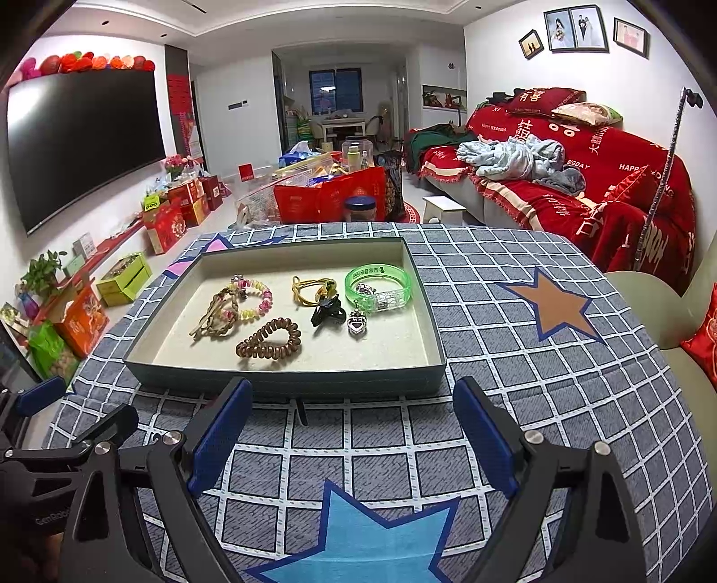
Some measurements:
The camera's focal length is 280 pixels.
I'm checking: the small heart charm at pixel (357, 324) further than 500mm from the camera? Reply YES or NO.
Answer:
NO
I'm checking: the bench at pixel (560, 386) further than 470mm from the camera? Reply YES or NO.
Answer:
NO
I'm checking: the shallow grey tray at pixel (287, 386) further than 100mm from the camera? Reply YES or NO.
Answer:
YES
I'm checking: point (403, 94) further than 3000mm from the camera? Reply YES or NO.
Answer:
YES
